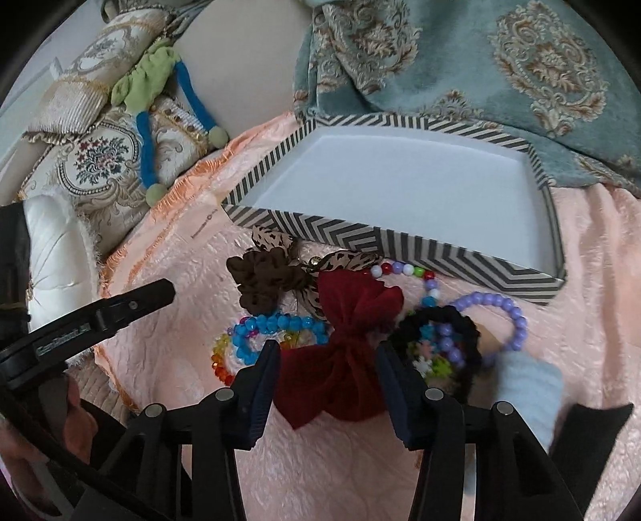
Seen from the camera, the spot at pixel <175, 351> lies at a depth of 20 cm.
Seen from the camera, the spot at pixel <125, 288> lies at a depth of 31 cm.
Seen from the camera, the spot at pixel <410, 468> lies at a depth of 11 cm.
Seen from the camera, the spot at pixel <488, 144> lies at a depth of 23 cm.
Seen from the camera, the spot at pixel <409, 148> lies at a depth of 28 cm.
